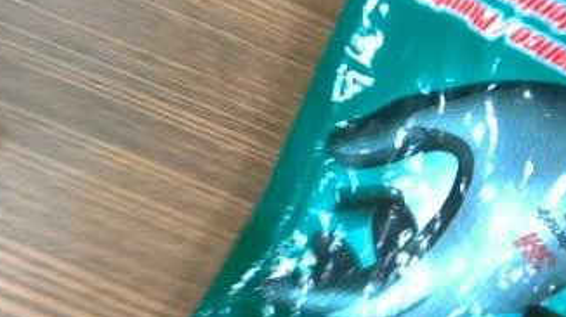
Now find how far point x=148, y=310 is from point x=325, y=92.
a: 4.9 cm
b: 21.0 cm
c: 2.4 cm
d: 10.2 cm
d
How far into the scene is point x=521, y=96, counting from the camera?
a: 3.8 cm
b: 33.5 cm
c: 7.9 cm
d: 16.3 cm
d
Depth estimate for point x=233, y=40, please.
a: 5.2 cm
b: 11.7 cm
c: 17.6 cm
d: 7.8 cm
c
